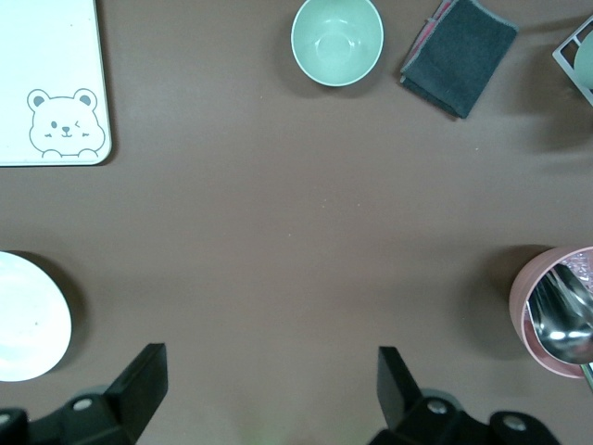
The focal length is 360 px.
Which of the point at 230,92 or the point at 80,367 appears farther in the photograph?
the point at 80,367

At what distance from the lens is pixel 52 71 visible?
1.706 ft

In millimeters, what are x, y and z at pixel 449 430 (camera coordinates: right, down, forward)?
(41, 55, 95)

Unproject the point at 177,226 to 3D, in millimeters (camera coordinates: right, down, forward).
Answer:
(-192, 4, 567)

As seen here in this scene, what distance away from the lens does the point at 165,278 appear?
0.58 meters

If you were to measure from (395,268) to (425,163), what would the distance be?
0.17m

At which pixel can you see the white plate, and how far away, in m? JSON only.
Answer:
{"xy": [29, 320], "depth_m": 0.592}

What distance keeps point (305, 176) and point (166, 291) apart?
0.969 ft

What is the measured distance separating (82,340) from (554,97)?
845 millimetres

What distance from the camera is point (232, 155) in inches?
21.42

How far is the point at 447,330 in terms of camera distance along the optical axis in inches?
23.40

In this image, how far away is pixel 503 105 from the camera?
52.4cm

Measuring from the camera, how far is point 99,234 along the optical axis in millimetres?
572

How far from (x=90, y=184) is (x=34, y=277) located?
0.572ft

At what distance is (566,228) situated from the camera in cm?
55.8

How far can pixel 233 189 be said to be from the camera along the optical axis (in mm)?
554

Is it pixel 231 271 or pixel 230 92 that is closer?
pixel 230 92

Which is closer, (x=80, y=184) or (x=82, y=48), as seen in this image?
(x=82, y=48)
